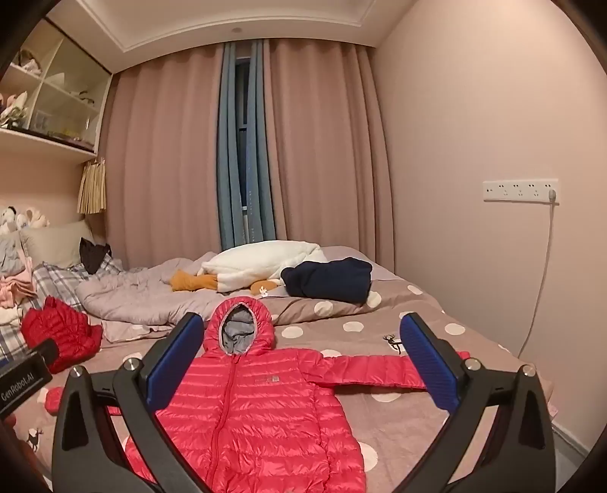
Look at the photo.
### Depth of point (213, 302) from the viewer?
75.4 cm.

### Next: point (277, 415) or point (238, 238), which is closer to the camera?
Point (277, 415).

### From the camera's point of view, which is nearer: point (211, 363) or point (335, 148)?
Point (211, 363).

